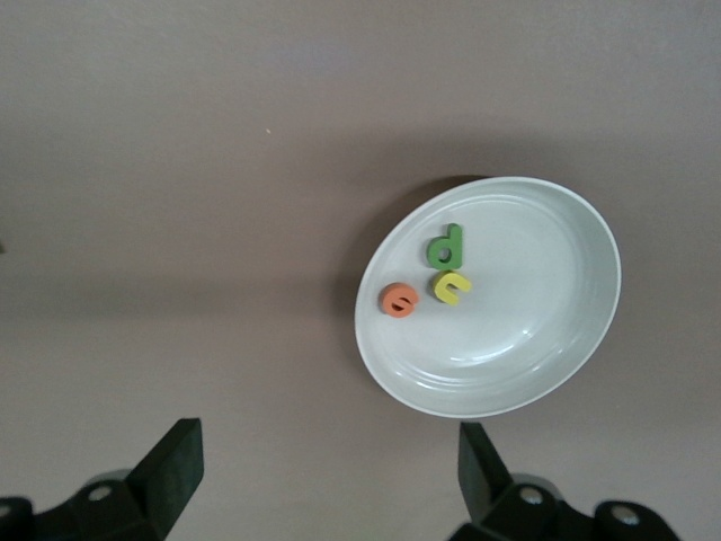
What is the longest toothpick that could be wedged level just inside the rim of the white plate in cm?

19

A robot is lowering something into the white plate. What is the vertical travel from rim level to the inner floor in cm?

2

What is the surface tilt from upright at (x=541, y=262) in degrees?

87

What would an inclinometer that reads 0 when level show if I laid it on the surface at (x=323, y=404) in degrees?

0

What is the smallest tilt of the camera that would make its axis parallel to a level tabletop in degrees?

65

